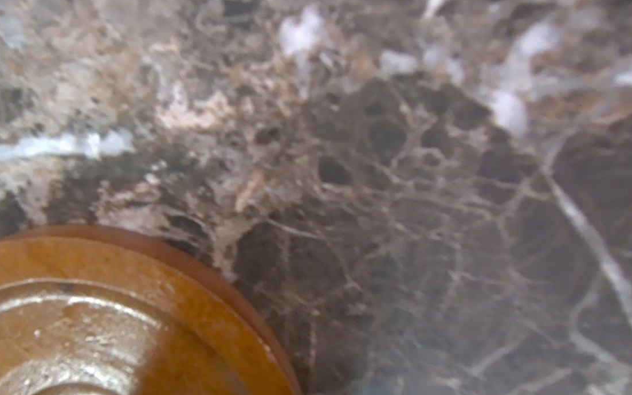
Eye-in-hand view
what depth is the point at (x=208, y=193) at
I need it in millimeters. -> 82 millimeters
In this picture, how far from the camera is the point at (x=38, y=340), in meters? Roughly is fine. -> 0.07 meters
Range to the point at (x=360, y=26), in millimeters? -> 83 millimeters
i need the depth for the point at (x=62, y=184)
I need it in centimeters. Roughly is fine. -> 8 centimeters
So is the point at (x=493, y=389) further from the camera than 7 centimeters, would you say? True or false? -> true
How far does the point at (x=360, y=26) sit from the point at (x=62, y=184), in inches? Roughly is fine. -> 3 inches
